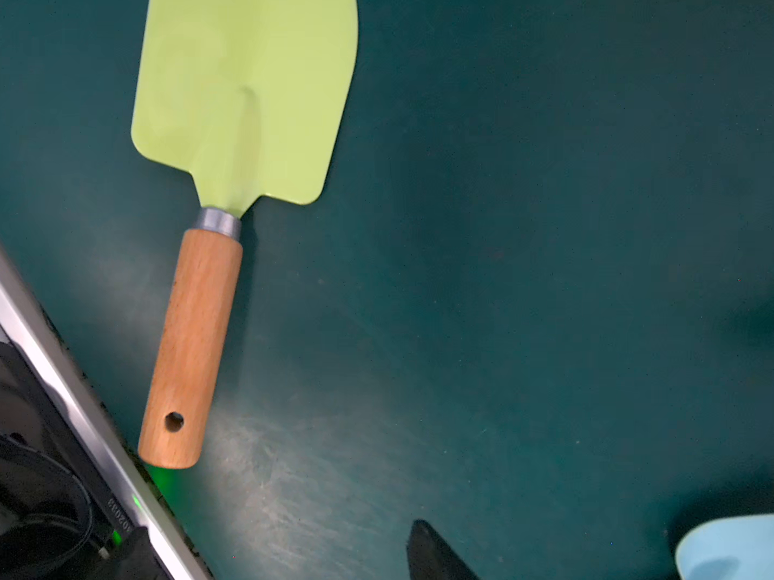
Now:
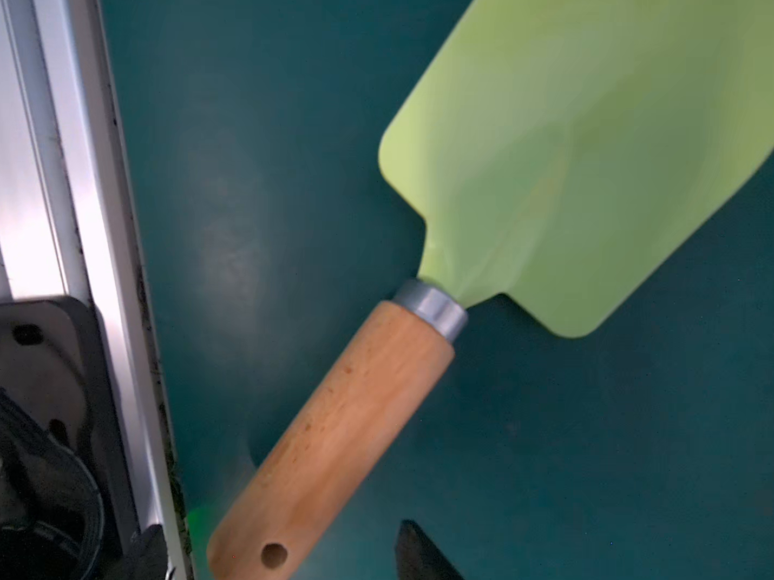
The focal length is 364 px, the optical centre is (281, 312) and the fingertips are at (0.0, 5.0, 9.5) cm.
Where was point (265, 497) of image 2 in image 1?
[156, 389]
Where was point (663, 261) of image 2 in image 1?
[334, 121]
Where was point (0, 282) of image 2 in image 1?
out of view
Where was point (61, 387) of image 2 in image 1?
[9, 408]
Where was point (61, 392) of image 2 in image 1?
[11, 412]
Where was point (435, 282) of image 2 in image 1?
[210, 205]
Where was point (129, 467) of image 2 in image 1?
[92, 460]
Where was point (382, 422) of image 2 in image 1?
[205, 301]
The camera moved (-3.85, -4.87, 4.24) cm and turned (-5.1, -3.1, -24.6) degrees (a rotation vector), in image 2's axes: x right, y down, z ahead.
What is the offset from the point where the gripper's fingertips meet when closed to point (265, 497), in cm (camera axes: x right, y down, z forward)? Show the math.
In image 1: (156, 389)
Lens distortion: small
Corrected for the turn = (156, 389) rotated by (5.1, 3.1, 24.6) degrees = (165, 303)
Shift in y = 303 - 497 = -194 px
Pixels from centre = 303 - 312 = -9 px
Depth = (focal length * move down - pixels from centre * move ahead) / shift = (364 * (-4.87) - (-9) * 4.24) / (-194) = (-1772.68 - (-38.16)) / (-194) = -1734.52 / (-194) = 8.9 cm
Right of the camera ≈ -0.4 cm
Down from the camera ≈ 4.2 cm
Offset = (right, down, depth) - fingertips = (-0.4, 4.2, 8.9) - (0.0, 5.0, 9.5) = (-0.4, -0.8, -0.6) cm
Between the fingers? maybe
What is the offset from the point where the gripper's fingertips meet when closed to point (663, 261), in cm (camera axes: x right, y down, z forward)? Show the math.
In image 1: (334, 121)
Lens distortion: small
Corrected for the turn = (334, 121) rotated by (5.1, 3.1, 24.6) degrees = (444, 122)
Shift in x = 444 - 663 = -219 px
Pixels from centre = 444 - 281 = 163 px
Depth = (focal length * move right - pixels from centre * move ahead) / shift = (364 * (-3.85) - 163 * 4.24) / (-219) = (-1401.4 - 691.12) / (-219) = -2092.52 / (-219) = 9.6 cm
Right of the camera = (x - centre x) * depth / focal length = (663 - 281) * 9.6 / 364 = 10.1 cm
Down from the camera = (y - centre y) * depth / focal length = (261 - 312) * 9.6 / 364 = -1.3 cm
Offset = (right, down, depth) - fingertips = (10.1, -1.3, 9.6) - (0.0, 5.0, 9.5) = (10.1, -6.3, 0.1) cm
Between the fingers? no
